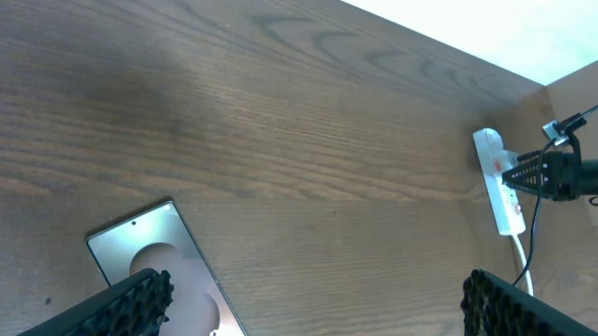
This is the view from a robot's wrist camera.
### Is the phone to the gripper's left or to its right?
left

### Depth of the phone from the viewer? Give it in inches. Just the number.
11.5

